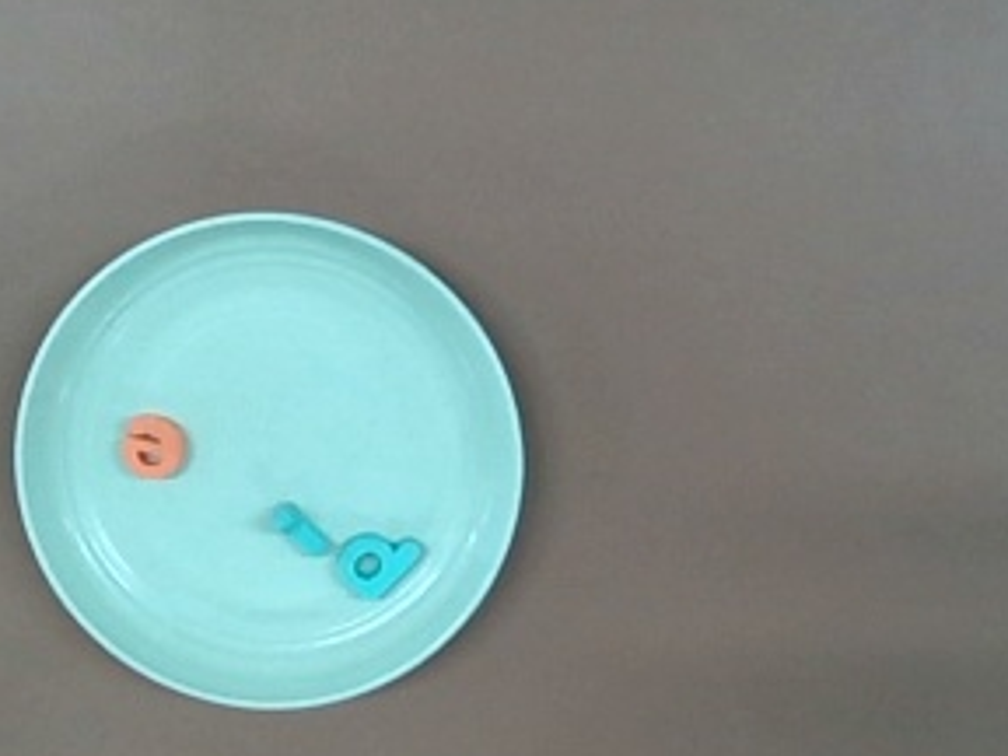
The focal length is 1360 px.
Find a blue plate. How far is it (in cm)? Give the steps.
Pixel: (330, 533)
Opposite edges: (91, 283), (447, 639)
Span in the image = sqrt((447 - 91)^2 + (639 - 283)^2) = 503 px
True span: about 19.8 cm
Distance from the camera = focal length * true span / span in the image = 1360 * 19.8 / 503 = 53.5 cm
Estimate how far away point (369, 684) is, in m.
0.549
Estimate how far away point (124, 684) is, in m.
0.575
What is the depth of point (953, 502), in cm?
55.5
